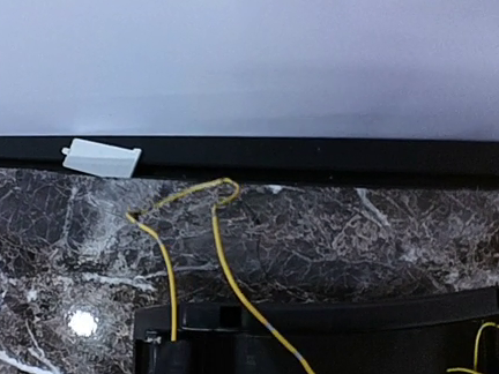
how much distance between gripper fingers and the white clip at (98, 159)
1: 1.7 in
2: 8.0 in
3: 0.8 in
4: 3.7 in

2: 8.0 in

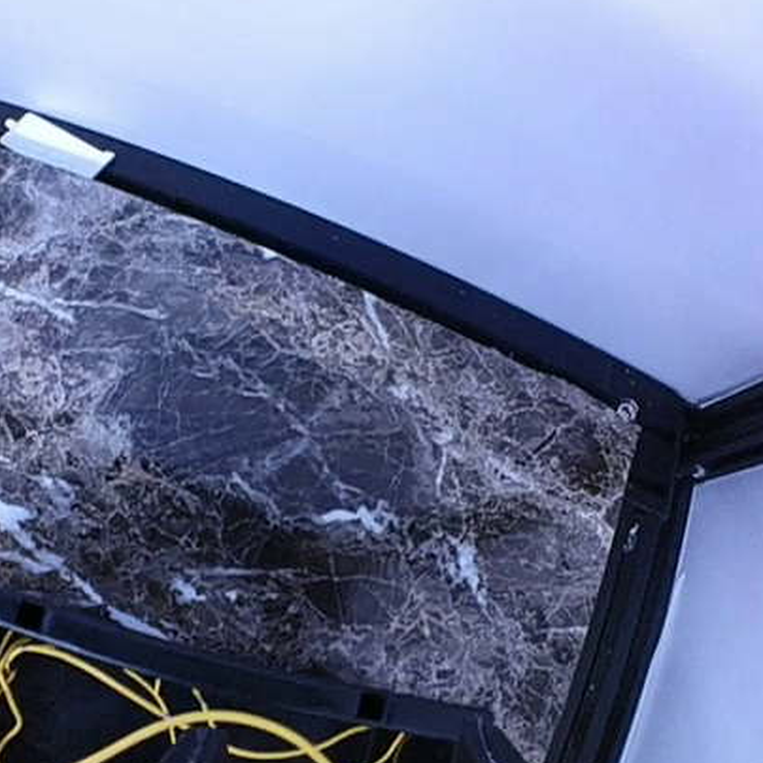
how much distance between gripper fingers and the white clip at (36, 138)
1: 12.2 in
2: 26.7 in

1: 12.2 in

